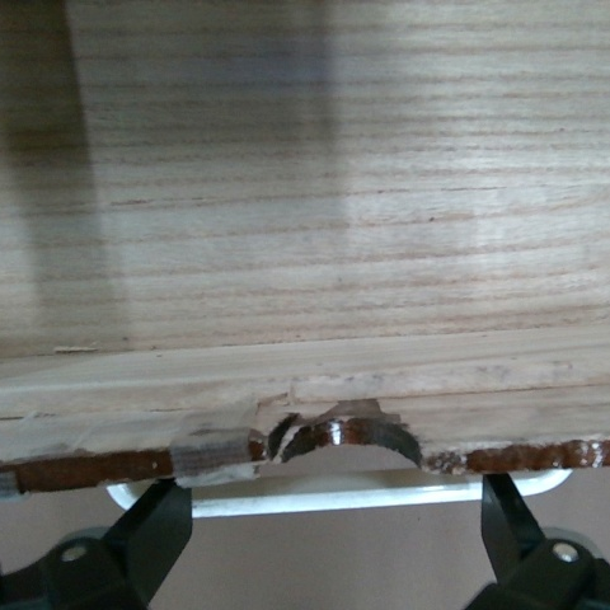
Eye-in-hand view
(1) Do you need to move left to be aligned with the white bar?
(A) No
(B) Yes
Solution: A
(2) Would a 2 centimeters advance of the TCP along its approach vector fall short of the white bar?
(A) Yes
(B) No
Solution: B
